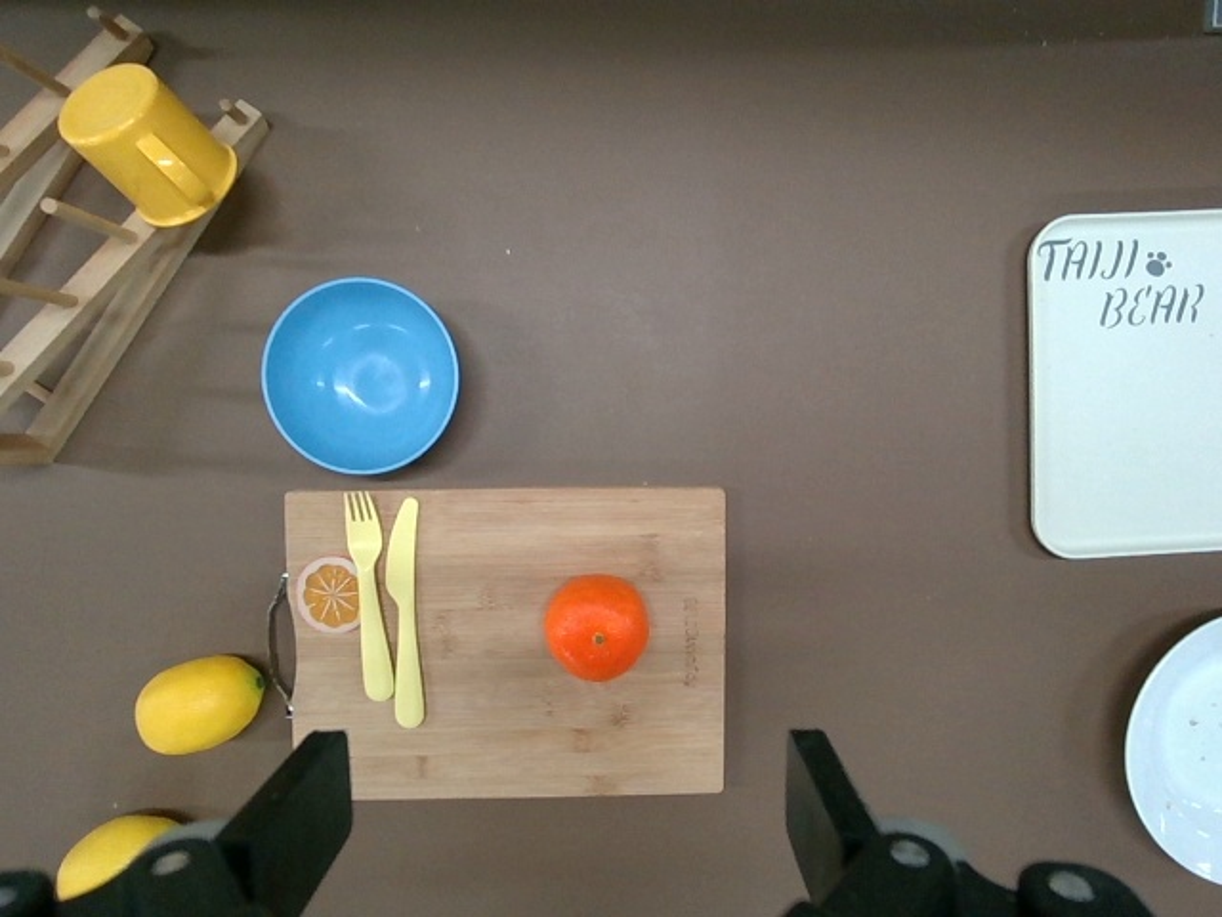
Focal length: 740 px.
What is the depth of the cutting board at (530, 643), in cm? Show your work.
Actual size ≈ 32.5 cm
Edge pixels: (297, 645), (724, 642)
Apparent size = √((724 - 297)² + (645 - 642)²) = 427 px
Distance = focal length × actual size / apparent size = 740 × 32.5 / 427 = 56.3 cm
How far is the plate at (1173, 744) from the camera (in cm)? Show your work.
Actual size ≈ 16.6 cm
Edge pixels: (1173, 648), (1173, 858)
Apparent size = 858 - 648 = 210 px
Distance = focal length × actual size / apparent size = 740 × 16.6 / 210 = 58.5 cm
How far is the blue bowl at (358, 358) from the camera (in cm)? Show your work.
Actual size ≈ 13.4 cm
Edge pixels: (262, 375), (459, 375)
Apparent size = 459 - 262 = 197 px
Distance = focal length × actual size / apparent size = 740 × 13.4 / 197 = 50.3 cm
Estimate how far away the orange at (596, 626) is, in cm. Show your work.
Actual size ≈ 7.4 cm
Edge pixels: (596, 574), (596, 681)
Apparent size = 681 - 574 = 107 px
Distance = focal length × actual size / apparent size = 740 × 7.4 / 107 = 51.2 cm
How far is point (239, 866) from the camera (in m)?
0.11
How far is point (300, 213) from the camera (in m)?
0.56
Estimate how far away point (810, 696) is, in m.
0.59
